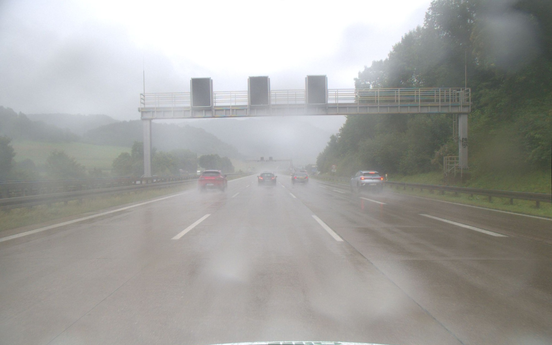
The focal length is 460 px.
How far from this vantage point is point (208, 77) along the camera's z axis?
109 ft

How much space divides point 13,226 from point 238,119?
72.7 feet

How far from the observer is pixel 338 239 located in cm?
1094

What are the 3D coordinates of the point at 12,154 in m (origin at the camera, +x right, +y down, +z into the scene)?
(-32.96, -1.80, 57.02)

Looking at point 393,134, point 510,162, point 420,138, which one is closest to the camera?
point 510,162

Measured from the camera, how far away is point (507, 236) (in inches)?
449

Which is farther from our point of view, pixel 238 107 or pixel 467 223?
pixel 238 107

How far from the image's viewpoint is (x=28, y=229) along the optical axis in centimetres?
1293

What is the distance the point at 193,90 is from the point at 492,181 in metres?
21.1

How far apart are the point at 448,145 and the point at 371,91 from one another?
31.3ft

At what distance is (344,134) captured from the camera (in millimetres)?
33539

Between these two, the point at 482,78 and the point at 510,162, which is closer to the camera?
the point at 510,162

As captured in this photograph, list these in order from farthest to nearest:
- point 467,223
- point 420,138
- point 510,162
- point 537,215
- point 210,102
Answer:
point 420,138 → point 210,102 → point 510,162 → point 537,215 → point 467,223

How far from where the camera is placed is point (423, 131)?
45.1 meters

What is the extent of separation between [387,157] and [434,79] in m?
11.8

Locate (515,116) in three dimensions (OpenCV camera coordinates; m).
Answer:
(16.32, -3.56, 32.24)

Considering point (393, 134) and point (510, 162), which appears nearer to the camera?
point (510, 162)

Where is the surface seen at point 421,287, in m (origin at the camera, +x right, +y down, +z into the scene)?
(1.97, 1.57, 6.50)

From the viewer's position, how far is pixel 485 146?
35344 millimetres

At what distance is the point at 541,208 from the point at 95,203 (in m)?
18.1

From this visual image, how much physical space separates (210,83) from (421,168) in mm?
22608

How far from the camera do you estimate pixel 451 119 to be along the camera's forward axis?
4117 cm

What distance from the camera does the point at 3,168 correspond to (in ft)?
183
